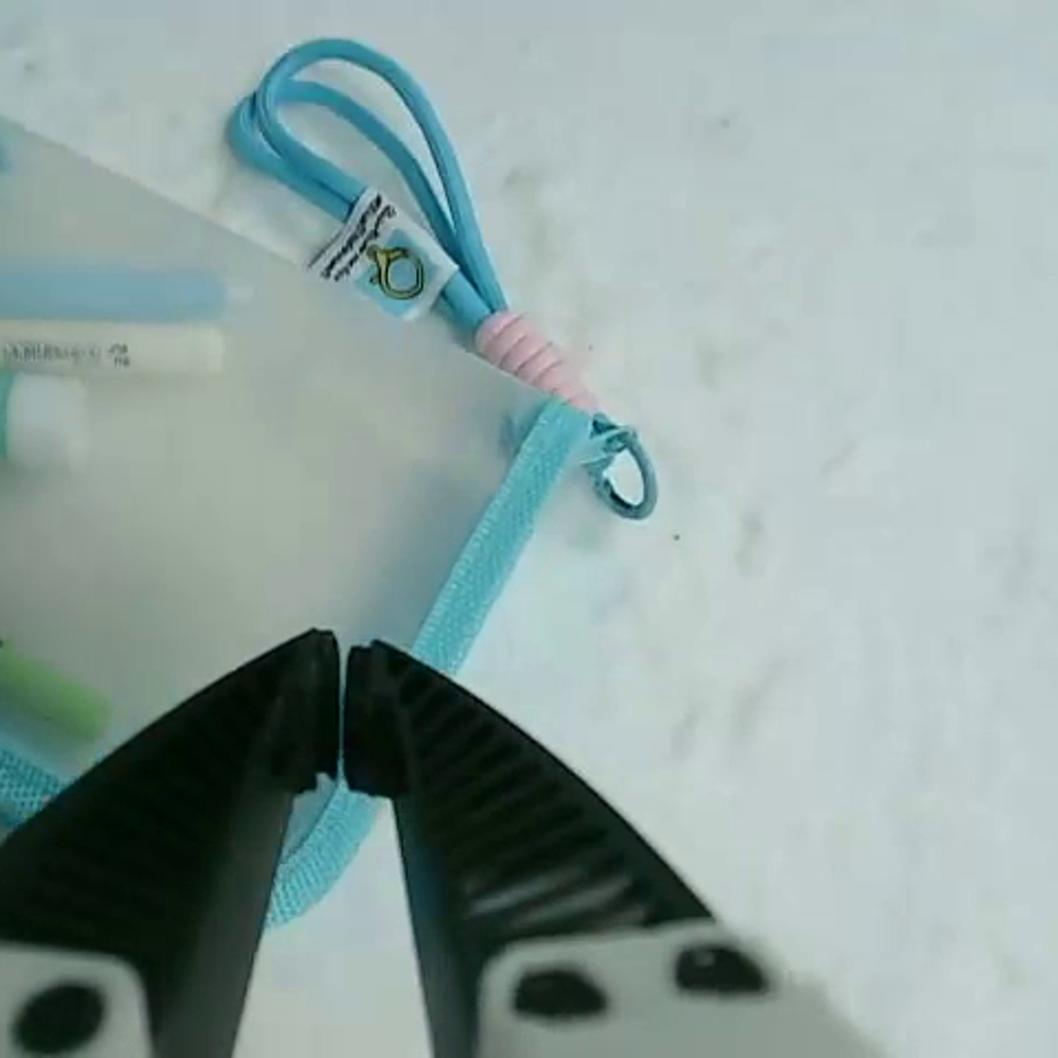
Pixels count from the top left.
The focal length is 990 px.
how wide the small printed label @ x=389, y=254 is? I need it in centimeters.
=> Around 2.9 centimeters across.
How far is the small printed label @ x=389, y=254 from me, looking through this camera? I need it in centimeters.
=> Around 24.6 centimeters.
